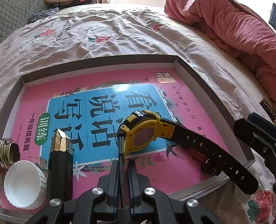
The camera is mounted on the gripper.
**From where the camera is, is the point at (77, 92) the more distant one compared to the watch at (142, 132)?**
yes

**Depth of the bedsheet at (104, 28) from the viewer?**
approximately 405 mm

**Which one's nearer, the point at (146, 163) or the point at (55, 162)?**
the point at (55, 162)

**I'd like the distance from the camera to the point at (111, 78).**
approximately 219 mm

